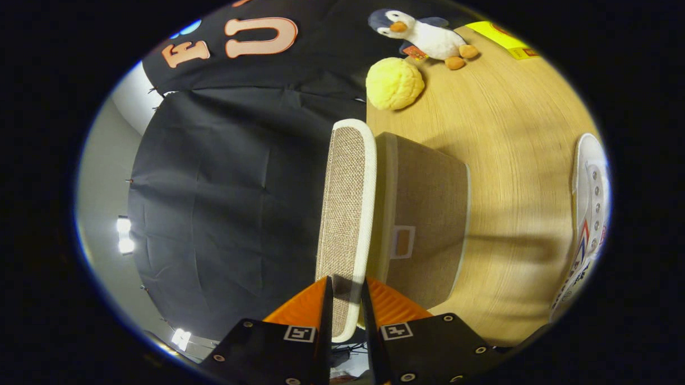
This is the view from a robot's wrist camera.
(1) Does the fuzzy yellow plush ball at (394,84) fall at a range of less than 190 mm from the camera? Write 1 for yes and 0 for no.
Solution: 0
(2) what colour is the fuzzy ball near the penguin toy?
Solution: the fuzzy ball is yellow.
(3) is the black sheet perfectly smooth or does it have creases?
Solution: the black sheet has visible creases in it.
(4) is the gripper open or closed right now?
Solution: closed around the beige woven piece
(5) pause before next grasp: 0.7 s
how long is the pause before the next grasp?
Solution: 0.7 s
